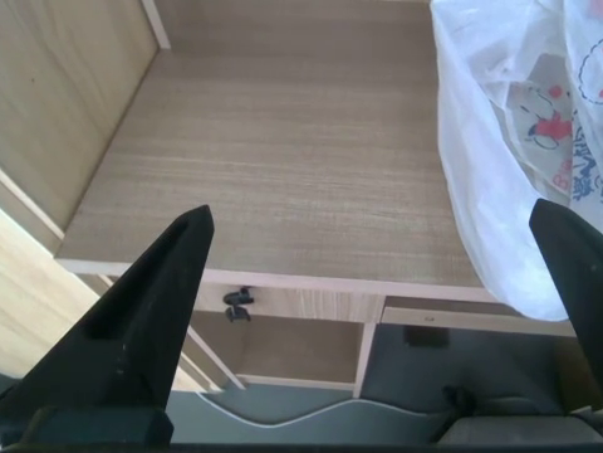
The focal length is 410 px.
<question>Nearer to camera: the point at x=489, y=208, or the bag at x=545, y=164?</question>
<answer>point at x=489, y=208</answer>
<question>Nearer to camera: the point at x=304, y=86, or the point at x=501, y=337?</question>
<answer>point at x=304, y=86</answer>
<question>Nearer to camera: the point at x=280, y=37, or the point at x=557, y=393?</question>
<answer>point at x=280, y=37</answer>
